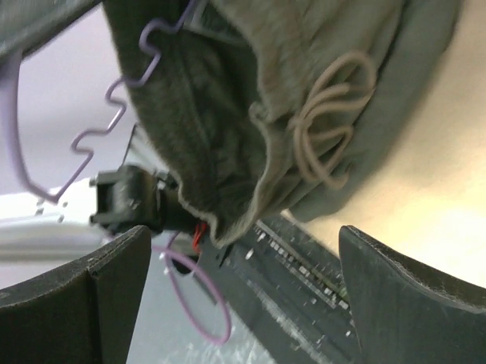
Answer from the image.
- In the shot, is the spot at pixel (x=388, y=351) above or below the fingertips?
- below
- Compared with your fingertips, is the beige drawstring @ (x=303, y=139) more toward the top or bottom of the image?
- top
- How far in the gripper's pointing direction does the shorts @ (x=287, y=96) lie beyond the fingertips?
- roughly 10.7 centimeters
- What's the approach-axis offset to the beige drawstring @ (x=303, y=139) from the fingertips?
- roughly 10.4 centimeters
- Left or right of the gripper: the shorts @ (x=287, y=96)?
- right
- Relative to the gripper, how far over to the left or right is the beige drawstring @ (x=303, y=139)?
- right by 4.1 centimeters
